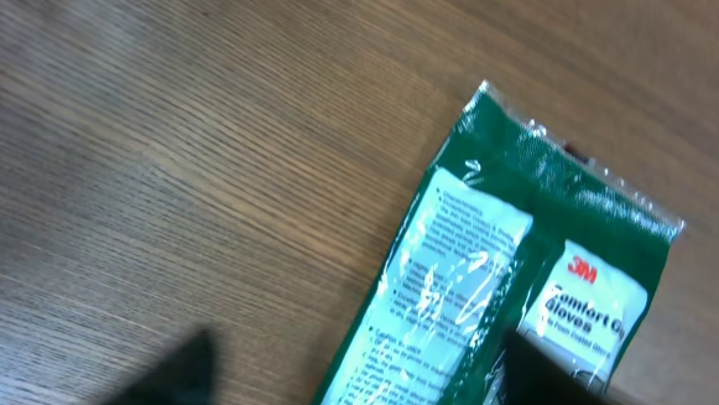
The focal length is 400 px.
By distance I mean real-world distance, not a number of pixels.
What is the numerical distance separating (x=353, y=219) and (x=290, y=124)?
0.052m

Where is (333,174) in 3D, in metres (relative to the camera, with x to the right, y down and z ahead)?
(-0.012, -0.013, 0.184)

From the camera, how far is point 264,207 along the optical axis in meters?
0.177

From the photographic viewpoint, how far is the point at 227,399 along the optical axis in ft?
0.567

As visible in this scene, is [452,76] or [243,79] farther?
[452,76]

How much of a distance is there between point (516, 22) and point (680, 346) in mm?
198

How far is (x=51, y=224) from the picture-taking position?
0.527 feet

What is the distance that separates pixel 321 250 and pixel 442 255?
54 millimetres

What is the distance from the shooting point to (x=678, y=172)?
0.733ft

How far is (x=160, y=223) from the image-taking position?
6.65 inches

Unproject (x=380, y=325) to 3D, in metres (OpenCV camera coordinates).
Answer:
(0.009, 0.053, 0.173)

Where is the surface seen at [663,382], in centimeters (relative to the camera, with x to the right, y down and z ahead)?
(16.7, 9.8, 21.8)

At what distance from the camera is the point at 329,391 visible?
0.169 m

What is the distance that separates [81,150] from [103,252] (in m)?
0.043

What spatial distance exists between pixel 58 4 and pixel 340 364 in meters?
0.189

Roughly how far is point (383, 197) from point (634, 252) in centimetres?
13.2

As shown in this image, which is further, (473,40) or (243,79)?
(473,40)

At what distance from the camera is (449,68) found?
0.197 m

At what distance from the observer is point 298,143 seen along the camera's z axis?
18.1 centimetres

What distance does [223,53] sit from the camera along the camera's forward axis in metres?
0.176

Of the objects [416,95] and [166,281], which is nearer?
[166,281]
